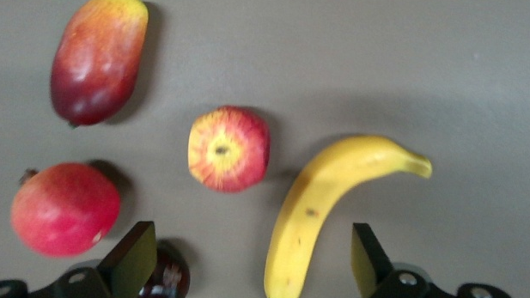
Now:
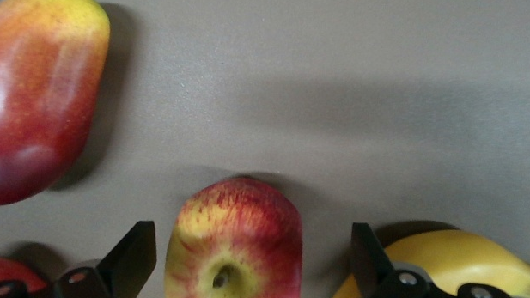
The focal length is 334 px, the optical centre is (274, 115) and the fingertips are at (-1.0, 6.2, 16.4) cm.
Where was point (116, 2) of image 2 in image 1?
[150, 0]
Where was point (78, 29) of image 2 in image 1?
[132, 16]
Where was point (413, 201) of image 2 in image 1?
[342, 120]
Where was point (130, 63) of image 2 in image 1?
[160, 38]
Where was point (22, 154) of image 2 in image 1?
[98, 93]
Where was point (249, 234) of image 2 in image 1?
[234, 124]
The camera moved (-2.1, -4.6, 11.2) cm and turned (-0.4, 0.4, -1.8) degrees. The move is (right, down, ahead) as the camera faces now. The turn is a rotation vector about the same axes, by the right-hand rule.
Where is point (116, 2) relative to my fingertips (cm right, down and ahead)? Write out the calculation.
In image 1: (150, 0)
Lens distortion: small
Without the rotation = (150, 0) rotated by (0.4, -0.4, 1.8) degrees = (151, -7)
Disparity in x = 151 - 116 = 35 px
Pixels from centre = 151 - 274 = -123 px
Depth = (focal length · move right - pixels from centre · move ahead) / disparity = (334 · (-2.1) - (-123) · 11.2) / 35 = (-701.4 - (-1377.6)) / 35 = 676.2 / 35 = 19.3 cm
Right of the camera = (x - centre x) · depth / focal length = (116 - 274) · 19.3 / 334 = -9.1 cm
Down from the camera = (y - centre y) · depth / focal length = (2 - 115) · 19.3 / 334 = -6.5 cm
Offset = (right, down, depth) - fingertips = (-9.1, -6.5, 19.3) - (-1.0, 6.2, 16.4) = (-8.1, -12.7, 2.9) cm
Is that point where the fingertips would close? no
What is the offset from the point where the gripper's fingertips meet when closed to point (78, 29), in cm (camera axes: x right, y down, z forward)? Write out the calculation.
In image 1: (132, 16)
Lens distortion: small
Without the rotation = (132, 16) rotated by (0.4, -0.4, 1.8) degrees = (132, 9)
Disparity in x = 132 - 78 = 54 px
Pixels from centre = 132 - 274 = -142 px
Depth = (focal length · move right - pixels from centre · move ahead) / disparity = (334 · (-2.1) - (-142) · 11.2) / 54 = (-701.4 - (-1590.4)) / 54 = 889 / 54 = 16.5 cm
Right of the camera = (x - centre x) · depth / focal length = (78 - 274) · 16.5 / 334 = -9.7 cm
Down from the camera = (y - centre y) · depth / focal length = (29 - 115) · 16.5 / 334 = -4.2 cm
Offset = (right, down, depth) - fingertips = (-9.7, -4.2, 16.5) - (-1.0, 6.2, 16.4) = (-8.7, -10.4, 0.1) cm
Is that point where the fingertips would close? no
